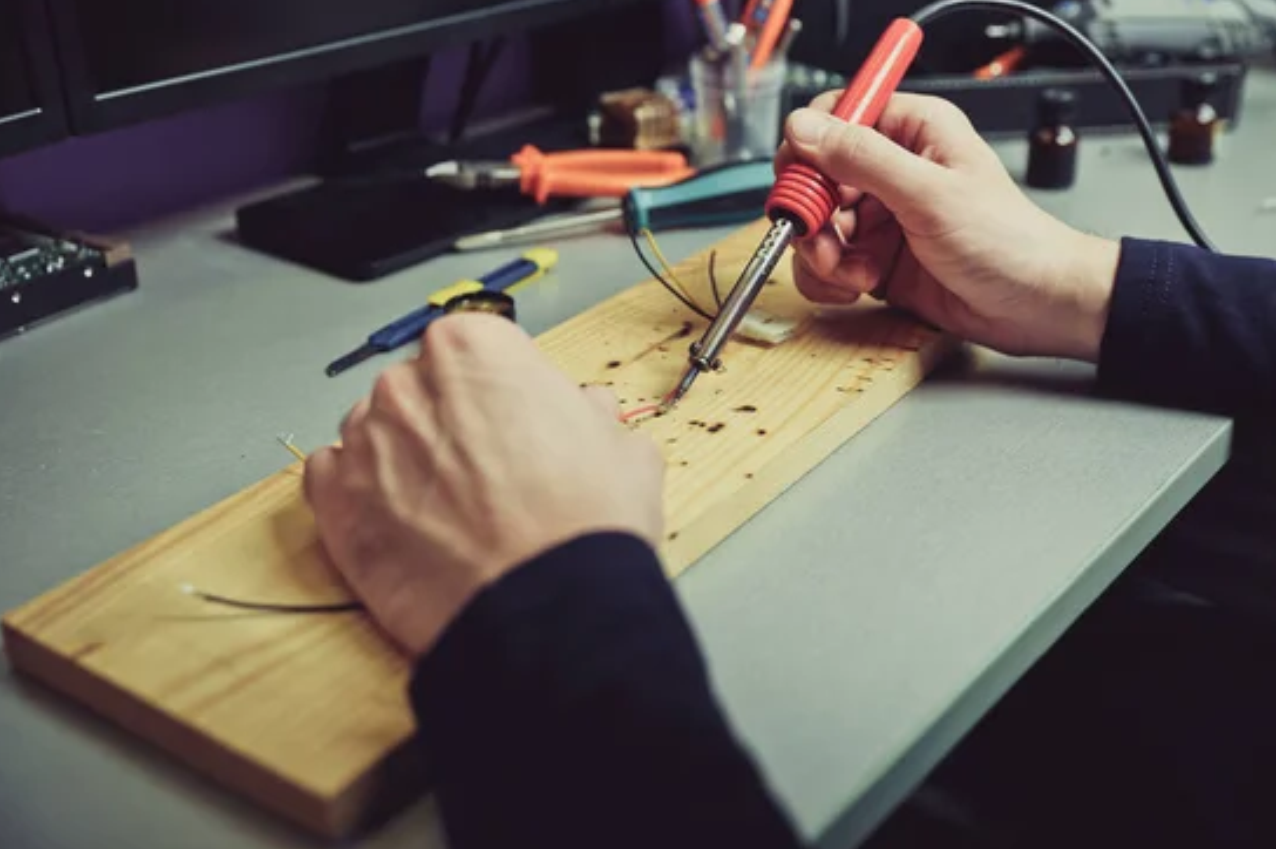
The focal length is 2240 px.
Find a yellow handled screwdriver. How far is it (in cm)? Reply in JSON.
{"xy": [446, 306], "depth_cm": 131.3}
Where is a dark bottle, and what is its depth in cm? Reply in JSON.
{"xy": [1054, 141], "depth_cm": 153.1}
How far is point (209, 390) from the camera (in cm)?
125.2
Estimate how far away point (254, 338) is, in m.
1.314
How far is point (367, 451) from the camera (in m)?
1.051
